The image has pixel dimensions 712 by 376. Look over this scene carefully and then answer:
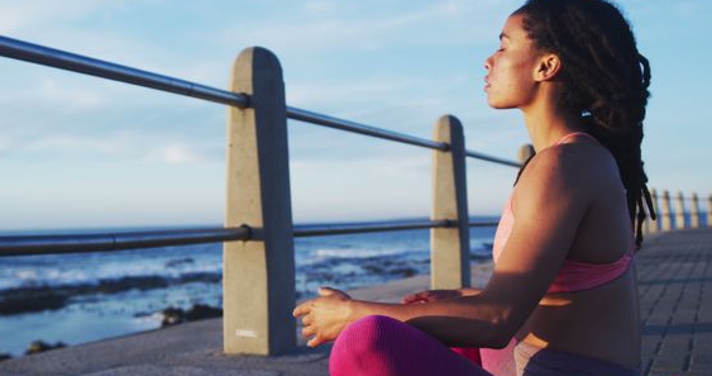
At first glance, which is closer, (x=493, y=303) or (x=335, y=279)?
(x=493, y=303)

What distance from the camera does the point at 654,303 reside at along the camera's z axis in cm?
500

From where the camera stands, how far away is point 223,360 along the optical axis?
2.93m

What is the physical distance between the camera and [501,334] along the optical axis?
1208 mm

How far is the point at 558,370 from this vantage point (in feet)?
4.35

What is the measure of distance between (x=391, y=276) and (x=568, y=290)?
58.6ft

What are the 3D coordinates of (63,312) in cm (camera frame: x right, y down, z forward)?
(-639, 271, 1518)

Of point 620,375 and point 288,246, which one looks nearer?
point 620,375

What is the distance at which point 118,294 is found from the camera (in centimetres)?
1870

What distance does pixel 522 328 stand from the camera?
143cm

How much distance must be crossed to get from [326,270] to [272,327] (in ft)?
71.9

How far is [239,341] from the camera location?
3021 mm

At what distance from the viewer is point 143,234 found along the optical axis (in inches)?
95.9

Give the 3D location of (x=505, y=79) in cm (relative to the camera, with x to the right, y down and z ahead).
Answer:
(32, -23, 150)

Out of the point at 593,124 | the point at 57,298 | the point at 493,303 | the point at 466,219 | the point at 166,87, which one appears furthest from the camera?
the point at 57,298

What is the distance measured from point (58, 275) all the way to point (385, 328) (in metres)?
31.3

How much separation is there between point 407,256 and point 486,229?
38.6 m

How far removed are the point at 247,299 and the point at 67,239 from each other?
1031 mm

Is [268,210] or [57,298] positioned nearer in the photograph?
[268,210]

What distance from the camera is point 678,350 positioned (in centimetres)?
329

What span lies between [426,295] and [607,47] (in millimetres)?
638

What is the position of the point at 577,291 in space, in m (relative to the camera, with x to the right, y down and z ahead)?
(0.42, 0.20, 1.32)

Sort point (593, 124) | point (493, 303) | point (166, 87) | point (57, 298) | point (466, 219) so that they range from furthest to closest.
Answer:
point (57, 298) → point (466, 219) → point (166, 87) → point (593, 124) → point (493, 303)
